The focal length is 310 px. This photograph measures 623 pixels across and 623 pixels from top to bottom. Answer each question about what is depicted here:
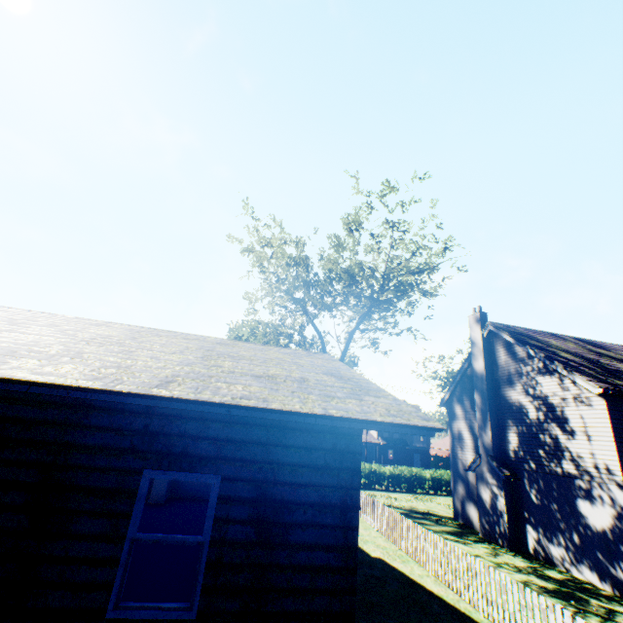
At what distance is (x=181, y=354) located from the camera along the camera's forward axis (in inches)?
238

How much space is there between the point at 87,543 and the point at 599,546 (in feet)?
54.7

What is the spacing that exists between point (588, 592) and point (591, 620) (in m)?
2.62

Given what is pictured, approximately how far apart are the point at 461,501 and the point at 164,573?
18138 mm

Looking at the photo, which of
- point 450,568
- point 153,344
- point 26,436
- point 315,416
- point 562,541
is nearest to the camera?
point 315,416

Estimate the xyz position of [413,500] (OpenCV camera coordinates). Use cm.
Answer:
(783, 1458, 2398)

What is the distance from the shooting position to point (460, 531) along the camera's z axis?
1672cm

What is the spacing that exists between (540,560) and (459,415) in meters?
7.87

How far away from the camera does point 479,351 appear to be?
18.7 meters

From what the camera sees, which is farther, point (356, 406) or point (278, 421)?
point (278, 421)

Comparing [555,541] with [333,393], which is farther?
[555,541]

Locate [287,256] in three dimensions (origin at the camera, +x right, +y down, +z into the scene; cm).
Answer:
(-191, -441, 2500)

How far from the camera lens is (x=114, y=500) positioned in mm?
4086

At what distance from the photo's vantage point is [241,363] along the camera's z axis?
617 cm

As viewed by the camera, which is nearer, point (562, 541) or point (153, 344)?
point (153, 344)

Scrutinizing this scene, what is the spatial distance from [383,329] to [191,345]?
23.6 meters

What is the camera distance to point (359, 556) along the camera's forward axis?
39.0 feet

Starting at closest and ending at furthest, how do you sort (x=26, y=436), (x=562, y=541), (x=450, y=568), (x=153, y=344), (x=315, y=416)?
(x=315, y=416) < (x=26, y=436) < (x=153, y=344) < (x=450, y=568) < (x=562, y=541)

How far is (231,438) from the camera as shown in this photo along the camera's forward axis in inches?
181

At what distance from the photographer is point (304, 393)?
452cm

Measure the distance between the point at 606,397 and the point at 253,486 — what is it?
583 inches

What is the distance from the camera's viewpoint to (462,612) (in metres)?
8.64

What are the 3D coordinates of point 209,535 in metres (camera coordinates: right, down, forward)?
(-1.36, 3.00, 4.16)
